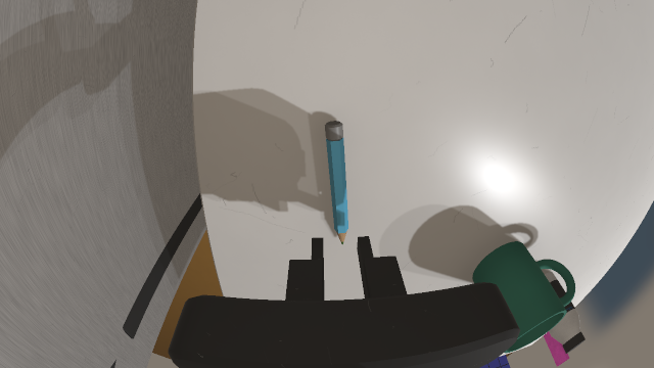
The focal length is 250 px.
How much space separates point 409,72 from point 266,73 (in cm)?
7.4

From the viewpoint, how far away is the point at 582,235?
19.5 centimetres

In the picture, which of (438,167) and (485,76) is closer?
(485,76)

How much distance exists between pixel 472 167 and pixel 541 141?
0.213ft

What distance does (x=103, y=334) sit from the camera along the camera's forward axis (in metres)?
0.22

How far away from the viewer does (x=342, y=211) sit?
0.15m

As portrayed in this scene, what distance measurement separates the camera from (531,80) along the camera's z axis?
11.3 centimetres

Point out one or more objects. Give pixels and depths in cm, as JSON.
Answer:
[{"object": "mug", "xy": [526, 289], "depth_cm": 14.3}, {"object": "bottle", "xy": [567, 322], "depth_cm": 16.3}, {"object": "pencil", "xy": [337, 177], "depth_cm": 13.9}]

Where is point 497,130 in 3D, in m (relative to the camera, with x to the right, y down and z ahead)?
(0.108, -0.034, 0.132)

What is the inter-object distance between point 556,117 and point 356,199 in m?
0.16

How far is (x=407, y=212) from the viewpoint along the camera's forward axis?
0.537 feet

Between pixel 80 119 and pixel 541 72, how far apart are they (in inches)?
17.71

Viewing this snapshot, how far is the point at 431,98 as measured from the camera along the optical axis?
0.12 m

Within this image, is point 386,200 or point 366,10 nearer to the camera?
point 366,10

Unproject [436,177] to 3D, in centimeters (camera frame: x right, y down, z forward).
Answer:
(7.0, -0.4, 15.0)

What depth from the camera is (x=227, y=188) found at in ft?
0.50

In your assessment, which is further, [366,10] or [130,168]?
[130,168]

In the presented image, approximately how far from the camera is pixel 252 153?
14.0 centimetres
